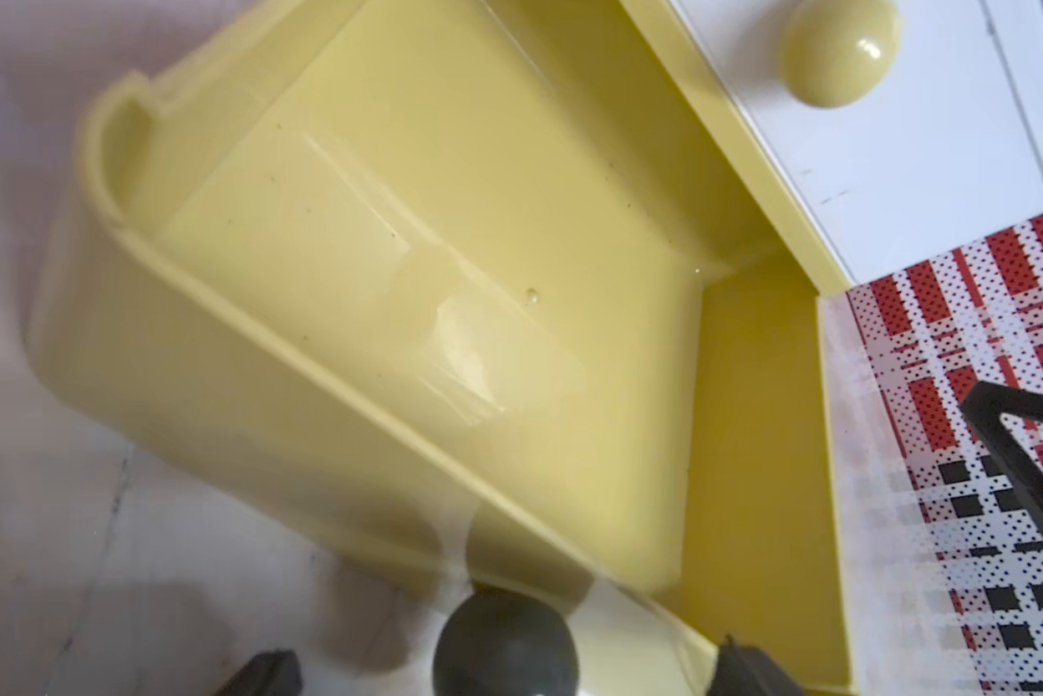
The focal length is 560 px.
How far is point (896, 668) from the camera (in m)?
0.347
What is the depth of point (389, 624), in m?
0.126
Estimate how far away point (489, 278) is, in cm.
17.7
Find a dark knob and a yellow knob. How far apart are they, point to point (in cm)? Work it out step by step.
Dark knob: at (505, 673), depth: about 10.0 cm
Yellow knob: at (844, 25), depth: about 14.0 cm
Gap across the image: about 15.5 cm
Depth gap = 14.0 - 10.0 = 4.0 cm
Total distance = sqrt(gap across the image^2 + depth gap^2) = sqrt(15.5^2 + 4.0^2) = 16.0 cm
